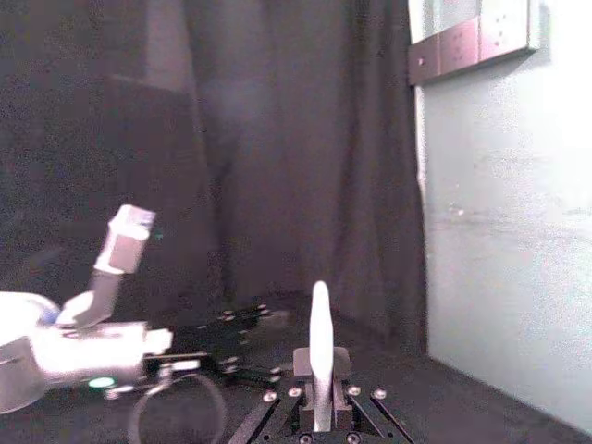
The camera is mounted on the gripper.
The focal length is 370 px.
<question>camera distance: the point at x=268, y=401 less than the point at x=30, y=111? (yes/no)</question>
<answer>Yes.</answer>
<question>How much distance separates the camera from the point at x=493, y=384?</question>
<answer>Approximately 770 millimetres.</answer>
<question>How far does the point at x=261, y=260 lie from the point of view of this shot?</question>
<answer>Approximately 846 millimetres.</answer>
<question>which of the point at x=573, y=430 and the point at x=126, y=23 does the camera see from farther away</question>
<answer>The point at x=126, y=23.</answer>
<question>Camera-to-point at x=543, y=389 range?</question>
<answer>Approximately 684 millimetres.</answer>
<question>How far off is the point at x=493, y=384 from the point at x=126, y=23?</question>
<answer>Approximately 1026 millimetres.</answer>
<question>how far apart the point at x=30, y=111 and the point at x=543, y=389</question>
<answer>Approximately 1072 millimetres.</answer>
